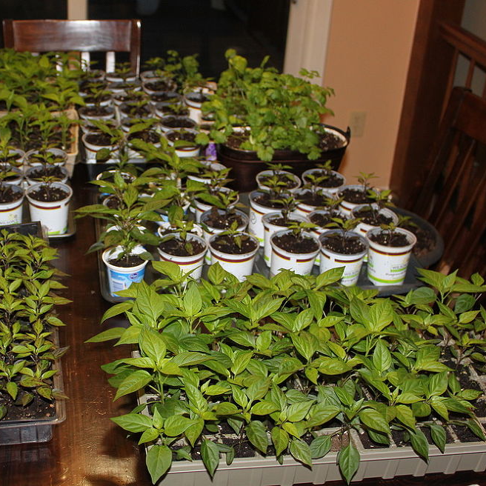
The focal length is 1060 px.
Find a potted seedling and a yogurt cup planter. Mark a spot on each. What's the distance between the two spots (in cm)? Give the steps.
Potted seedling: at (343, 250), depth ~ 186.4 cm
Yogurt cup planter: at (388, 257), depth ~ 185.2 cm
Gap across the image ~ 7.8 cm
Depth gap = 186.4 - 185.2 = 1.2 cm
Straight-line distance = sqrt(gap across the image**2 + depth gap**2) = sqrt(7.8**2 + 1.2**2) = 7.9 cm
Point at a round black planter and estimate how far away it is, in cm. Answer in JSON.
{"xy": [293, 158], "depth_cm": 217.6}
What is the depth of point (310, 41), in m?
3.136
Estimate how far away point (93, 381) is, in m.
1.664
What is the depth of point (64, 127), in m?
2.177
